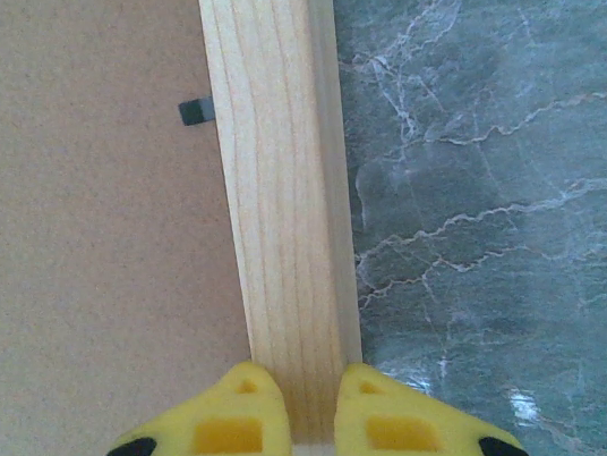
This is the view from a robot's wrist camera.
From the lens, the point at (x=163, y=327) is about 124 mm away.
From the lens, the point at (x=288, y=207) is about 80 mm away.
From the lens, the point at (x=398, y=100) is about 93 mm away.
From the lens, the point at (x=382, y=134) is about 96 mm away.
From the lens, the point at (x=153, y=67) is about 105 mm away.
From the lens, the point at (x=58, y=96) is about 112 mm away.
